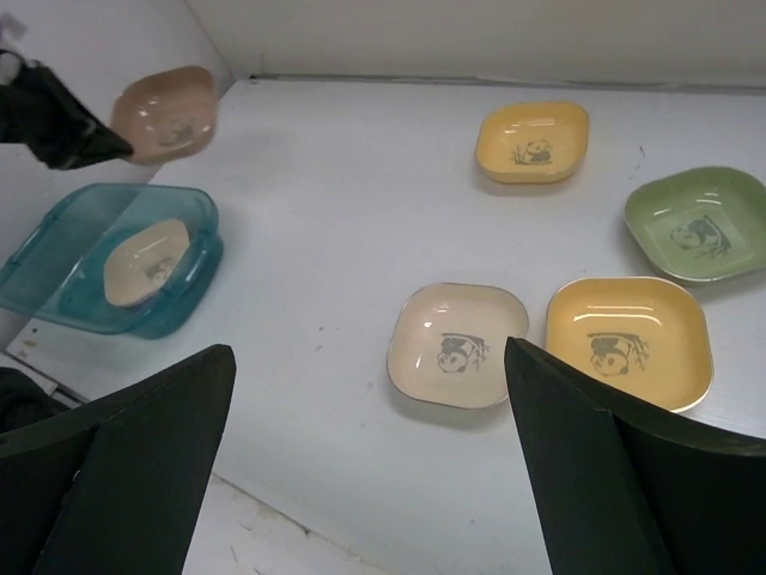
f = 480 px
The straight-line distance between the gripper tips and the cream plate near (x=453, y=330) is 40.6 cm.
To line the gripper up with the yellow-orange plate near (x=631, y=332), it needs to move 25.9 cm to the right.
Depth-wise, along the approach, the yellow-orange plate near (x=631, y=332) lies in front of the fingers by 19.5 cm.
